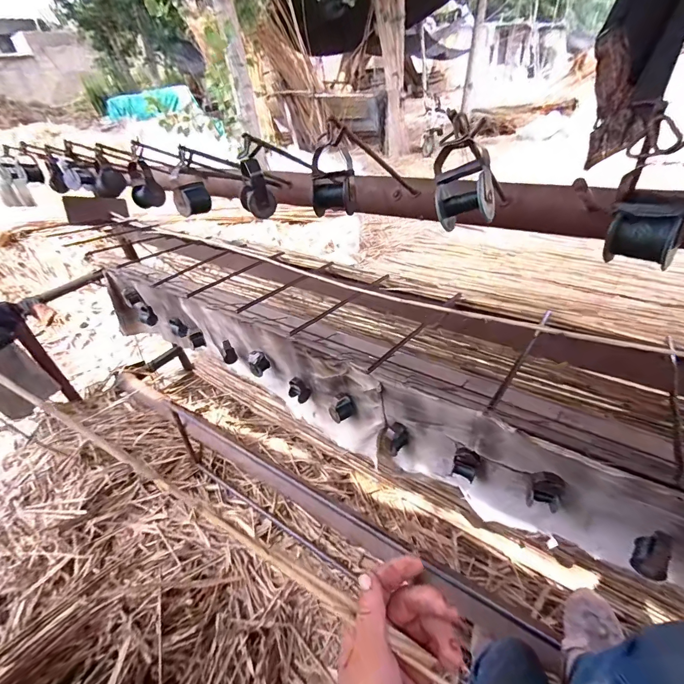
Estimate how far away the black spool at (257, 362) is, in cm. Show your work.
Edge pixels: (249, 353), (266, 370)
Real size: about 7.4 cm
Size in the image = sqrt((266 - 249)^2 + (370 - 353)^2) = 24 px
Focal length: about 360 px
Distance = focal length * real size / size in the image = 360 * 7.4 / 24 = 111.0 cm
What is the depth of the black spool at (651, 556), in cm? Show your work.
Edge pixels: (658, 531), (658, 582)
Real size: about 8.3 cm
Size in the image = 582 - 531 = 51 px
Distance = focal length * real size / size in the image = 360 * 8.3 / 51 = 58.6 cm
